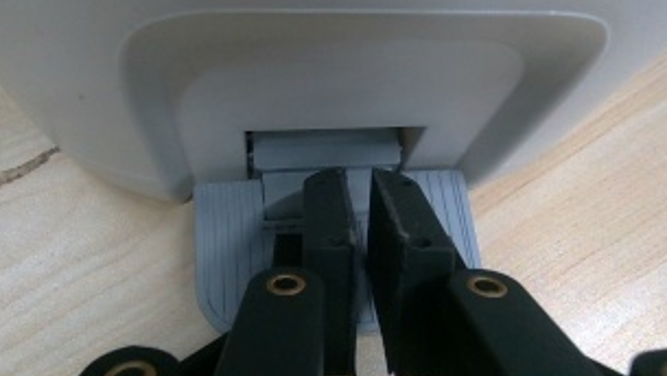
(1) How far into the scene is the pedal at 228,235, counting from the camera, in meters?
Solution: about 0.097 meters
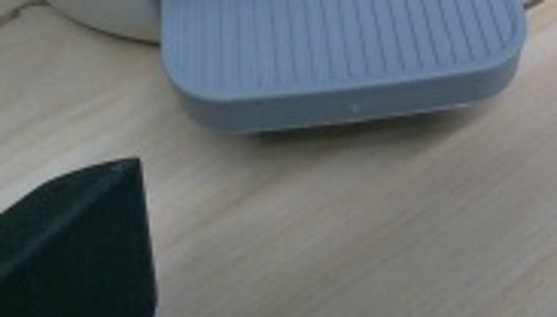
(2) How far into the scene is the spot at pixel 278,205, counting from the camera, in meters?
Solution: about 0.141 meters
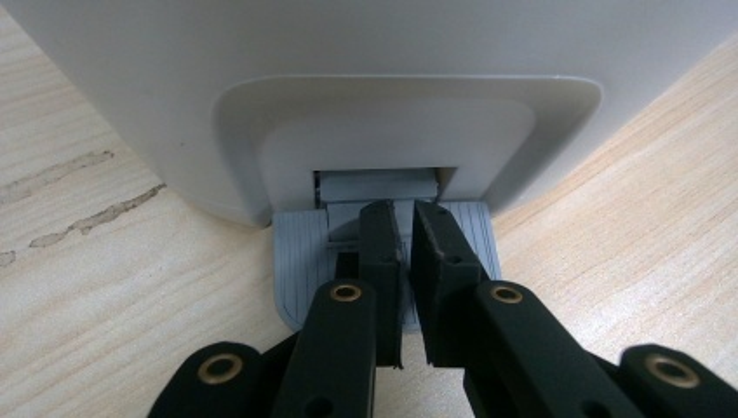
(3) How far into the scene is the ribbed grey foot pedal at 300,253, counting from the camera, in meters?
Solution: about 0.101 meters
